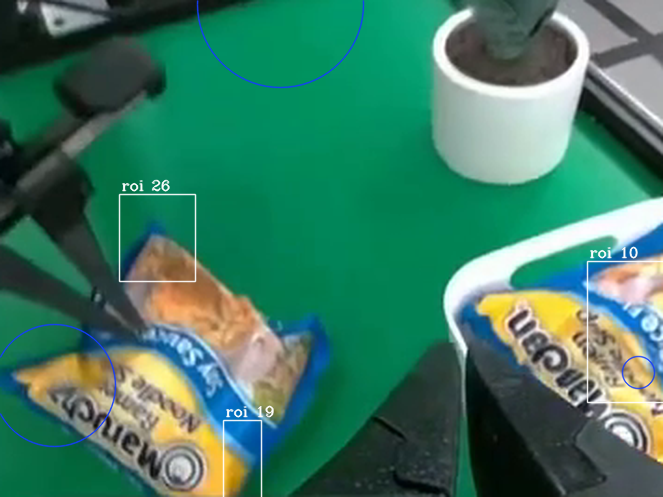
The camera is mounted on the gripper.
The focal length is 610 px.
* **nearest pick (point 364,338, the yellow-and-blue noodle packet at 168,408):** the yellow-and-blue noodle packet at 168,408
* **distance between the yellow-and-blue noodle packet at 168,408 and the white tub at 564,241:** 19.5 cm
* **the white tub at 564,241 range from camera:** 26.3 cm
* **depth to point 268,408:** 28.8 cm
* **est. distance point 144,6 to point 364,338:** 37.6 cm
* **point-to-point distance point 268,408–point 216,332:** 4.6 cm
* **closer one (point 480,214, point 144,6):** point 480,214
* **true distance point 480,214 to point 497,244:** 2.7 cm
